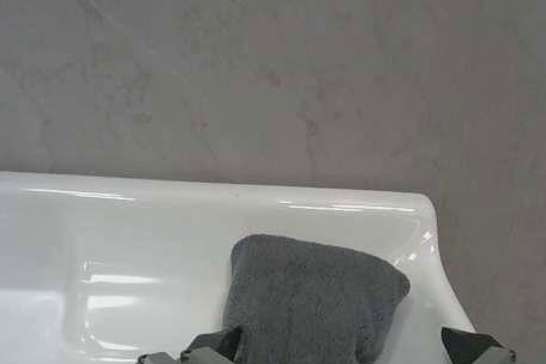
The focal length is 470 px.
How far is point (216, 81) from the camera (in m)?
0.277
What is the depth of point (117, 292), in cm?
28.2
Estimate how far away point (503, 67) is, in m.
0.291
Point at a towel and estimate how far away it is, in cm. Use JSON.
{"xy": [311, 303], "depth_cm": 22.6}
